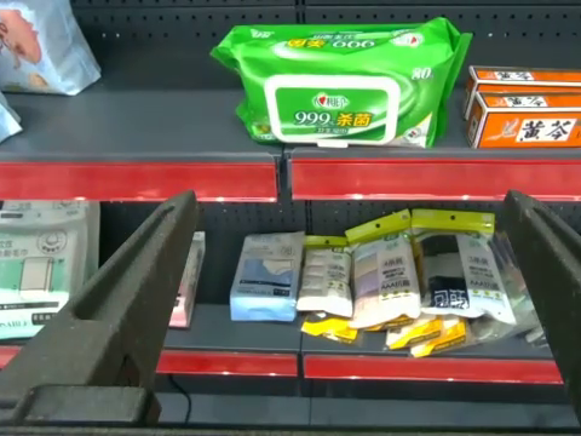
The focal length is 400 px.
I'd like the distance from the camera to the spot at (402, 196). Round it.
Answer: 15 in
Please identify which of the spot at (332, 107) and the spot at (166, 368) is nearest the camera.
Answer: The spot at (332, 107)
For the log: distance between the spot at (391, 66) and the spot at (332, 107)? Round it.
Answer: 2 in
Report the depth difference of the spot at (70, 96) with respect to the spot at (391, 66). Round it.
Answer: 8 in
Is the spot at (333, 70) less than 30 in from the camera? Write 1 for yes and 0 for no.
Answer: 1
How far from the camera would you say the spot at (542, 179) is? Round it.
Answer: 15 in
